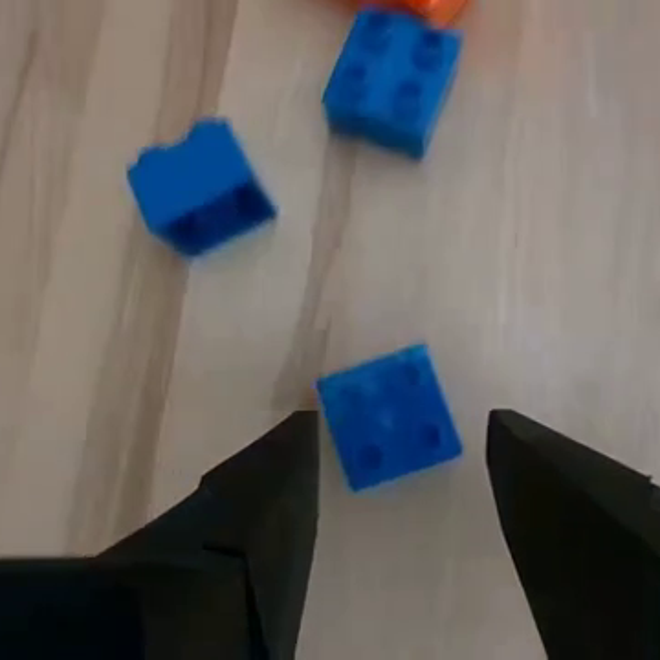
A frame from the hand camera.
Input: Please report the left/right offset of the blue block @ (387, 420) from the gripper.
Output: left by 0.1 in
Input: Along the gripper's pointing direction, would the blue block @ (387, 420) lie beyond a 2 in advance? Answer yes or no.
Output: no
